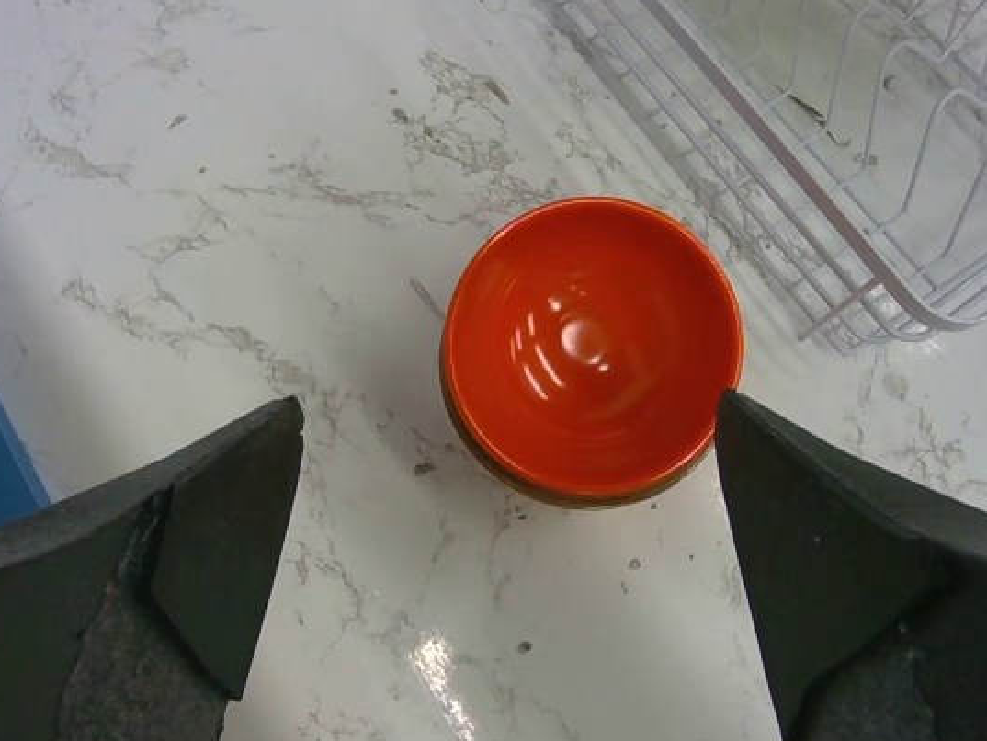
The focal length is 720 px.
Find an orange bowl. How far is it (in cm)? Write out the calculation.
Position in the image: (596, 339)
Edge pixels: (528, 490), (652, 209)
Apparent size = √((652 − 528)² + (490 − 209)²) = 307 px
Actual size ≈ 11.4 cm
Distance from the camera = focal length × actual size / apparent size = 720 × 11.4 / 307 = 26.7 cm
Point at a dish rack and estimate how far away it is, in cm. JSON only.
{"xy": [877, 122], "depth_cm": 41.8}
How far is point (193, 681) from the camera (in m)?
0.10
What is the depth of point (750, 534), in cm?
12.6
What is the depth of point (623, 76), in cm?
42.8
